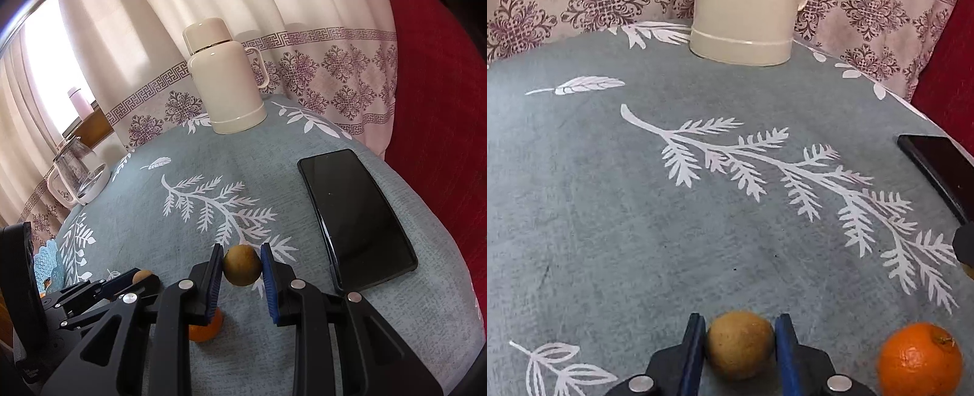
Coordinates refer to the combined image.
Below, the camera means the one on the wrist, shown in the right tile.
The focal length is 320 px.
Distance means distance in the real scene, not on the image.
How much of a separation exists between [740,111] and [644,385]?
0.718 ft

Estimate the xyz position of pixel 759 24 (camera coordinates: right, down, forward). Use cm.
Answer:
(3.0, -19.1, 31.4)

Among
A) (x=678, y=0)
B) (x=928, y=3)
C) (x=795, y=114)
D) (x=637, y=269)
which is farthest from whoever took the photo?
(x=928, y=3)

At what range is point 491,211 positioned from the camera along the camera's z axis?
164 mm

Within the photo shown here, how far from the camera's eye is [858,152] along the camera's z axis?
0.759 ft

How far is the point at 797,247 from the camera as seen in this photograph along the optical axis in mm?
161

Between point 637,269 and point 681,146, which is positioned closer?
point 637,269

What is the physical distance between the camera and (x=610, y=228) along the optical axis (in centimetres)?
16.1

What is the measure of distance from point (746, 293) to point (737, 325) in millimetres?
33

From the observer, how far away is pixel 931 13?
0.69 metres

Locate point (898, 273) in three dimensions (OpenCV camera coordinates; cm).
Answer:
(9.2, 3.9, 15.4)

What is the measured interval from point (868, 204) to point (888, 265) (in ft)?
0.14

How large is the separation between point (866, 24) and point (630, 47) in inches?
22.50

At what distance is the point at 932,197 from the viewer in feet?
0.68

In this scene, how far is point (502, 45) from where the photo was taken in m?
0.37

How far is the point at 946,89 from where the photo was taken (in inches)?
33.25

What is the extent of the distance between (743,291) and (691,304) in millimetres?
24

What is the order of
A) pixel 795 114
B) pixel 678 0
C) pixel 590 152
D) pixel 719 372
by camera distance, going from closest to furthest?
pixel 719 372, pixel 590 152, pixel 795 114, pixel 678 0

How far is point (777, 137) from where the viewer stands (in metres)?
0.23

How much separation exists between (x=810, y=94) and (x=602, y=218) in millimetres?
223

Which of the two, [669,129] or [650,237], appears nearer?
[650,237]

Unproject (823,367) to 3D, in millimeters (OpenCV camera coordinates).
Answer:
(28, 49, 82)

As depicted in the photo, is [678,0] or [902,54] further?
[902,54]
